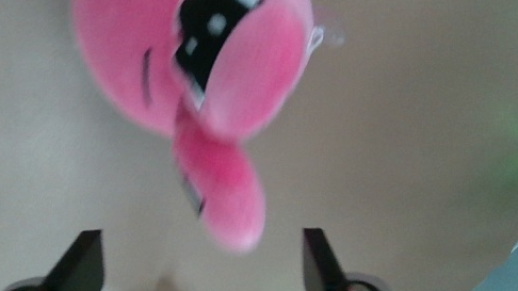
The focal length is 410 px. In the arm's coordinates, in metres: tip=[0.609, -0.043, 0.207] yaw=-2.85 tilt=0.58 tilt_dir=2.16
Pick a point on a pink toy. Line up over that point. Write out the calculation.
Pink toy: at (192, 12)
Where the gripper would land: (192, 185)
Error right in the image ≈ 0.007 m
Error up in the image ≈ 0.075 m
Image right, in the arm's axes = (cos(yaw), sin(yaw)) = (cos(-2.85), sin(-2.85)) = (-0.958, -0.287)
Image up, in the arm's axes = (-sin(yaw), cos(yaw)) = (0.287, -0.958)
Move = error right · image right + error up · image up = 0.007 · (-0.958, -0.287) + 0.075 · (0.287, -0.958) = (0.015, -0.074) m
New position = tip + move = (0.609, -0.043) + (0.015, -0.074) = (0.624, -0.117) m
Length of the move = √(0.015² + (-0.074)²) = 0.076 m
Lined up before the move (within 0.02 m)? 0.076 ≥ 0.02, so no
